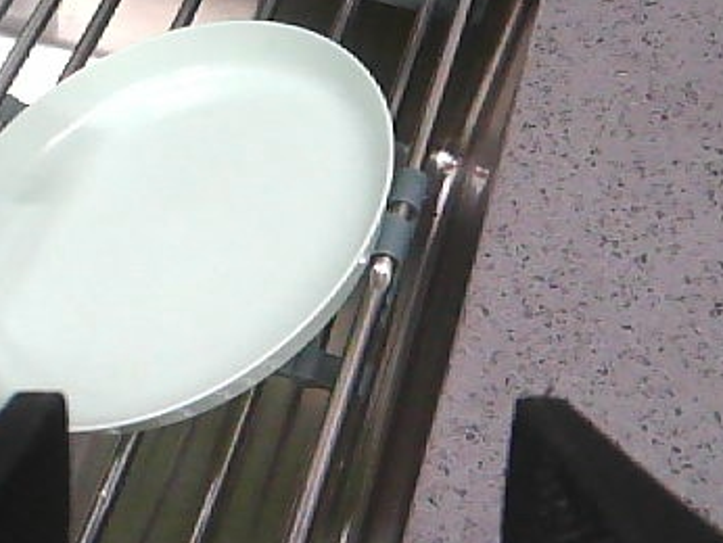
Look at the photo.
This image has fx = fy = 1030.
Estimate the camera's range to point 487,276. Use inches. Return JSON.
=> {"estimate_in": 12.7}
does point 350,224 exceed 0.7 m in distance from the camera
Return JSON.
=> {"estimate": false}
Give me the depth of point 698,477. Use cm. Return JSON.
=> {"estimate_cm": 29.4}
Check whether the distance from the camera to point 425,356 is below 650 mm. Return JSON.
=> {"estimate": true}
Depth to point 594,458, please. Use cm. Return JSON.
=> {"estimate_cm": 10.3}
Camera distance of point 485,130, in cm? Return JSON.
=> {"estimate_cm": 36.2}
